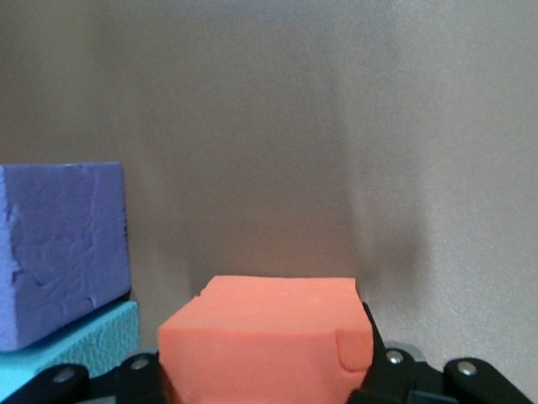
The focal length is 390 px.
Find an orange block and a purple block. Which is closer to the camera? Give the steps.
Orange block: at (265, 346), depth ≈ 10.4 cm
Purple block: at (51, 254), depth ≈ 13.1 cm
Compare the depths: 10.4 < 13.1
Closer to the camera: orange block
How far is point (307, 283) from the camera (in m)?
0.16
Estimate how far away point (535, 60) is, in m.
0.15
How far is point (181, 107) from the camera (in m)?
0.17
